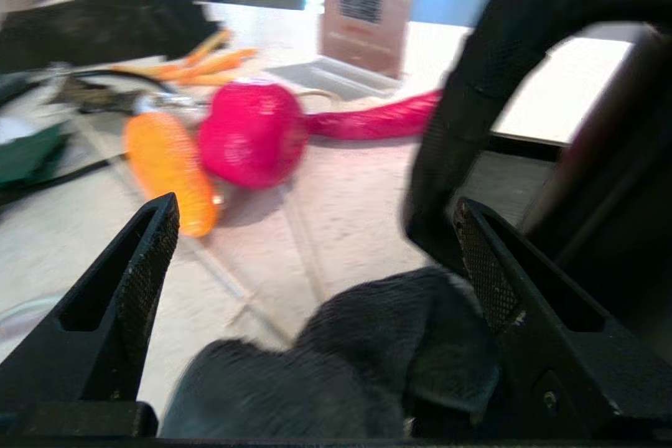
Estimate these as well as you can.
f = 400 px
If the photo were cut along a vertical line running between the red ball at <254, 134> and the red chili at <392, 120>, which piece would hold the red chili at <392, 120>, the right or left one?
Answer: right
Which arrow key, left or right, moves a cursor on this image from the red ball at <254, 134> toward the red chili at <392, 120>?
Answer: right
